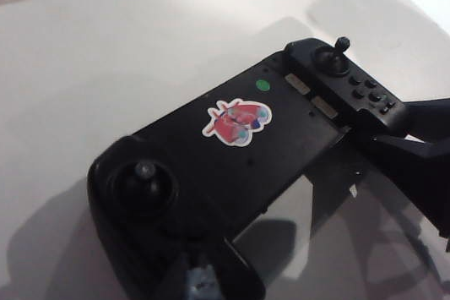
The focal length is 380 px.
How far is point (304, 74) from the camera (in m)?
0.277
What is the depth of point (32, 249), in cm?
19.3
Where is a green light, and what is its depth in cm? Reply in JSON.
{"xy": [263, 84], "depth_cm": 26.6}
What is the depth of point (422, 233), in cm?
27.2
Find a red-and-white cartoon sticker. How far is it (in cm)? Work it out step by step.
Position in the image: (236, 119)
Edges: (210, 115), (263, 128)
Apparent span = sqrt((263 - 210)^2 + (128 - 115)^2) = 55 px
Actual span ≈ 3.5 cm
Depth = focal length * actual span / apparent span = 380 * 3.5 / 55 = 24.2 cm
